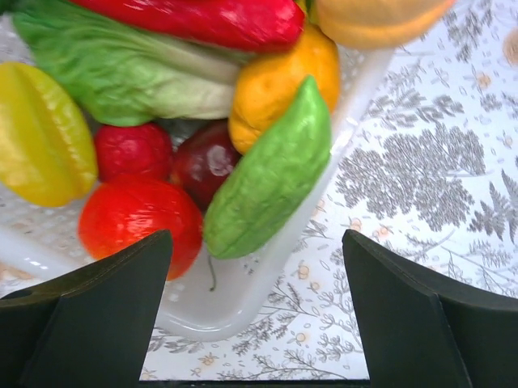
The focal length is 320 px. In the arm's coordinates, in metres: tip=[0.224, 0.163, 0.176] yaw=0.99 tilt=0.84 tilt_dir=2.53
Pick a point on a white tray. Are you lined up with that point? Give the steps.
White tray: pixel (40, 244)
Where the gripper would land, going straight down: (255, 227)
Error right in the picture ≈ -0.139 m
Error up in the picture ≈ -0.014 m
Picture right, in the arm's axes = (cos(yaw), sin(yaw)) = (cos(0.99), sin(0.99)) = (0.549, 0.836)
Picture up, in the arm's axes = (-sin(yaw), cos(yaw)) = (-0.836, 0.549)
Move = error right × picture right + error up × picture up = -0.139 × (0.549, 0.836) + (-0.014) × (-0.836, 0.549) = (-0.065, -0.124) m
Goal = tip + move = (0.224, 0.163) + (-0.065, -0.124) = (0.159, 0.039) m
Length of the move = √((-0.065)² + (-0.124)²) = 0.140 m
Lined up (within 0.02 m)? 0.140 ≥ 0.02, so no
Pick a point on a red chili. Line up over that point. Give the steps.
Red chili: pixel (256, 26)
Where the gripper would land, going straight down: (255, 227)
Error right in the picture ≈ -0.001 m
Error up in the picture ≈ 0.108 m
Picture right, in the arm's axes = (cos(yaw), sin(yaw)) = (cos(0.99), sin(0.99)) = (0.549, 0.836)
Picture up, in the arm's axes = (-sin(yaw), cos(yaw)) = (-0.836, 0.549)
Move = error right × picture right + error up × picture up = -0.001 × (0.549, 0.836) + 0.108 × (-0.836, 0.549) = (-0.091, 0.058) m
Goal = tip + move = (0.224, 0.163) + (-0.091, 0.058) = (0.133, 0.221) m
Length of the move = √((-0.091)² + 0.058²) = 0.108 m
Lined up before moving (within 0.02 m)? 0.108 ≥ 0.02, so no
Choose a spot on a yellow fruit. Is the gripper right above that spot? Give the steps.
Yellow fruit: pixel (269, 81)
Where the gripper would land, going straight down: (255, 227)
Error right in the picture ≈ 0.008 m
Error up in the picture ≈ 0.086 m
Picture right, in the arm's axes = (cos(yaw), sin(yaw)) = (cos(0.99), sin(0.99)) = (0.549, 0.836)
Picture up, in the arm's axes = (-sin(yaw), cos(yaw)) = (-0.836, 0.549)
Move = error right × picture right + error up × picture up = 0.008 × (0.549, 0.836) + 0.086 × (-0.836, 0.549) = (-0.068, 0.054) m
Goal = tip + move = (0.224, 0.163) + (-0.068, 0.054) = (0.156, 0.217) m
Length of the move = √((-0.068)² + 0.054²) = 0.087 m
Lined up (within 0.02 m)? 0.087 ≥ 0.02, so no
